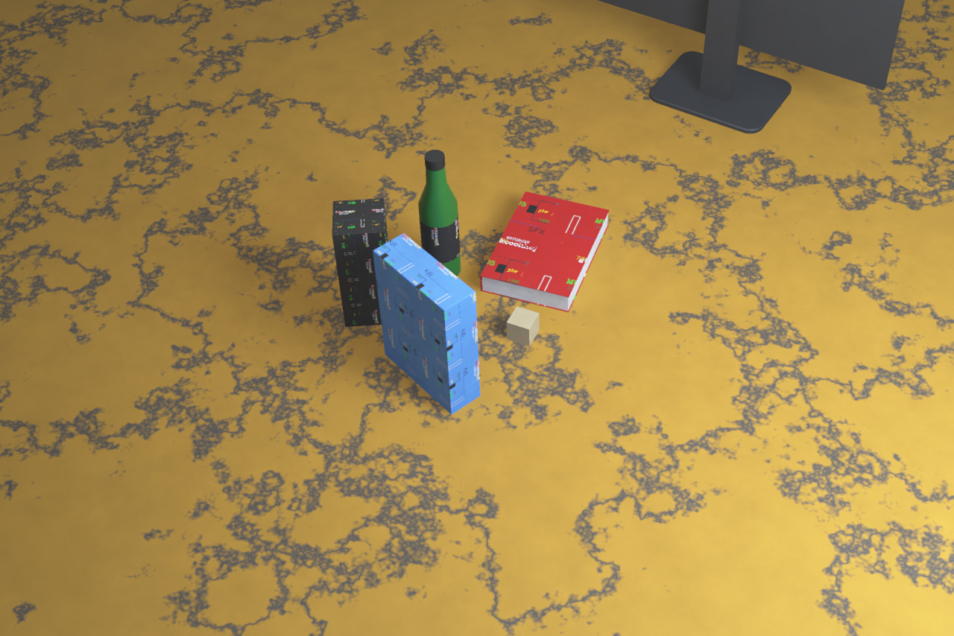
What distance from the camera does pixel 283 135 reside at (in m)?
2.45

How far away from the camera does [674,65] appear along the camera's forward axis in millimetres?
2538

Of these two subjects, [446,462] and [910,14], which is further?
[910,14]

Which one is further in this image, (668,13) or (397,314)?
(668,13)

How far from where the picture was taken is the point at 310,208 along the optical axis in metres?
2.31

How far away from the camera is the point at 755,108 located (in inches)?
96.07

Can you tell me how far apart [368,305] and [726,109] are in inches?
31.13

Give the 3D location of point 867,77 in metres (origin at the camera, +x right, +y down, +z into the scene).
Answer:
(0.651, -0.402, 2.292)

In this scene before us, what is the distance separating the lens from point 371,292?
205.9 cm

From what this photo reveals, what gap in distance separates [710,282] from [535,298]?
0.28m

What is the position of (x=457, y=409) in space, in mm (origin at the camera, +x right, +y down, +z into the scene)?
(-27, 133, 1985)

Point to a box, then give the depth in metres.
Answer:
[428, 322], 1.886 metres

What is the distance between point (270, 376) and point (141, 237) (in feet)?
1.32

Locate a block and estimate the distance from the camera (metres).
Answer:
(522,326), 2.048 metres

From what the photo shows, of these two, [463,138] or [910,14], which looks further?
[910,14]

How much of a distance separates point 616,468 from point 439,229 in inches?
18.35

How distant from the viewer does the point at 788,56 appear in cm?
235.3

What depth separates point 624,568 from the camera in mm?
1790

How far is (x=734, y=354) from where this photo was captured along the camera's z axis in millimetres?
2045
